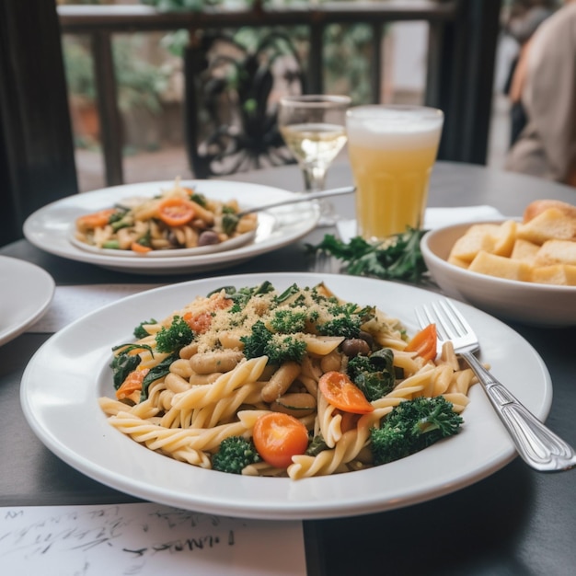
(1) Find the true width of the tall drink glass @ (391, 165).
Solution: 6.9 cm
(2) Which is bigger, really: the plate of pasta @ (275, 391) or the tall drink glass @ (391, 165)?
Solution: The plate of pasta
(3) Figure out whether the plate of pasta @ (275, 391) or the white paper napkin is nearer the camera.
Solution: The plate of pasta
(4) Depth reading at the tall drink glass @ (391, 165)?
Solution: 87.5 cm
